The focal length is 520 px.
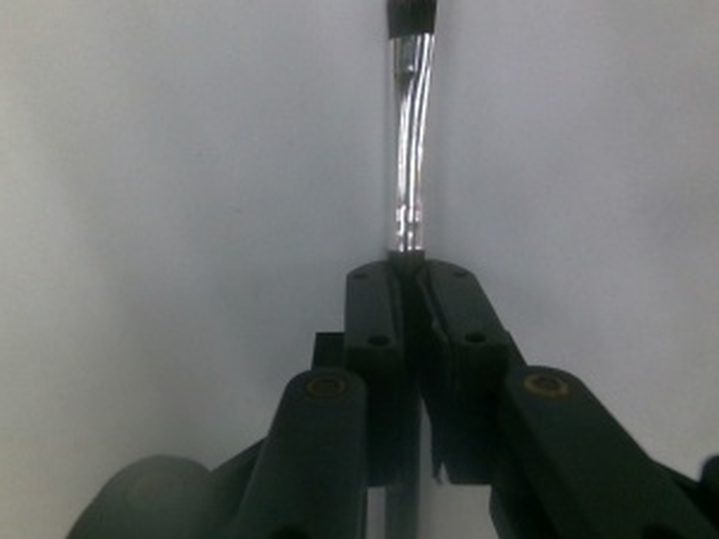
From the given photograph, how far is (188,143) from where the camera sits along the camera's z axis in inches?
4.02

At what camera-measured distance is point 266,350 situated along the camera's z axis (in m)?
0.11

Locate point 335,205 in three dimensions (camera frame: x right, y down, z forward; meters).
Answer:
(-0.005, -0.013, 0.104)

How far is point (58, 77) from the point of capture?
100mm

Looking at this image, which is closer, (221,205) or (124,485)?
(124,485)

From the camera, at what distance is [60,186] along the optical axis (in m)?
0.10

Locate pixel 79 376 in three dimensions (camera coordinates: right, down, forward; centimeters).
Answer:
(-6.0, 2.3, 10.9)

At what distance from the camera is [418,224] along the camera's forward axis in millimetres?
105

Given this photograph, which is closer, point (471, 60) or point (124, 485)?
point (124, 485)

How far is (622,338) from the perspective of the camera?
0.357ft

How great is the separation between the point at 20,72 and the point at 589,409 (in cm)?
11.5

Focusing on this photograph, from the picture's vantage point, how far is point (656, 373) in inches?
4.33

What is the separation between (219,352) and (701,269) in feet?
0.34

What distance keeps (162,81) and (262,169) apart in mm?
25

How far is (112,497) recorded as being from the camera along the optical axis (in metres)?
0.05

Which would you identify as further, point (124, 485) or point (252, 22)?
point (252, 22)

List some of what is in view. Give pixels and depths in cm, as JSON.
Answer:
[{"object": "slim black-tipped makeup brush", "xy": [406, 157], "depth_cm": 10.3}]
